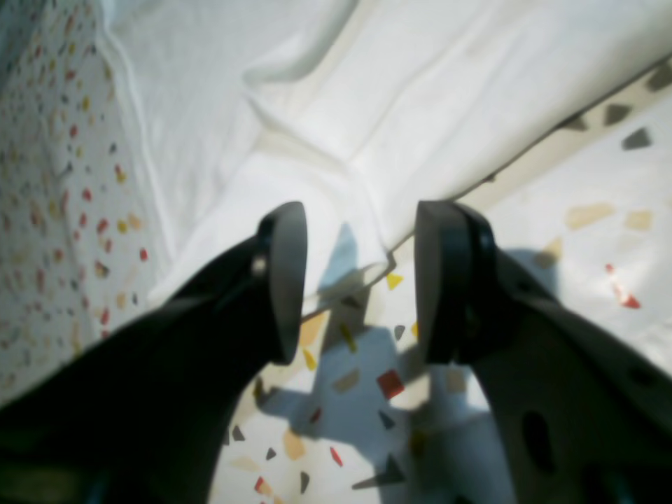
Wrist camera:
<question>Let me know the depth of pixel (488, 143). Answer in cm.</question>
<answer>~13.3 cm</answer>
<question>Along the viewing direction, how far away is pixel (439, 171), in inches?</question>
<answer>~5.6 in</answer>
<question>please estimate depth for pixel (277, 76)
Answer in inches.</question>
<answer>~7.9 in</answer>
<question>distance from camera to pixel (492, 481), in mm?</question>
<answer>~119 mm</answer>
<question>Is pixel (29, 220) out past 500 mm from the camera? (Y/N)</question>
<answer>N</answer>
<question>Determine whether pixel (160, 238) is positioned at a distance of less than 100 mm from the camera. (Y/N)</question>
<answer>N</answer>
